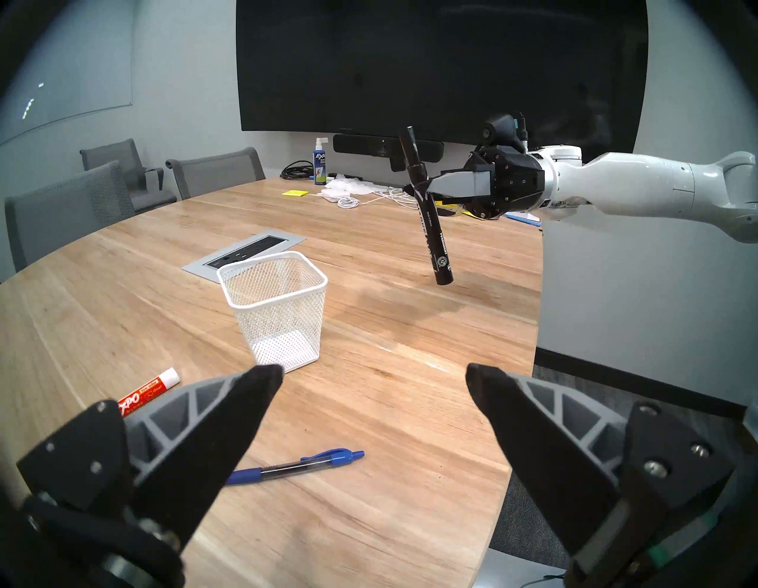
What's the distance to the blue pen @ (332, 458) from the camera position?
23.5 centimetres.
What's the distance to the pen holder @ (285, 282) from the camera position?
35.6 centimetres.
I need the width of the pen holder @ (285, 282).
Something like 8.5 centimetres.
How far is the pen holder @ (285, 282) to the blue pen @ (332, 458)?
Around 21.0 centimetres.
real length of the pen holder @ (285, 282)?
I make the pen holder @ (285, 282) about 13.5 centimetres.
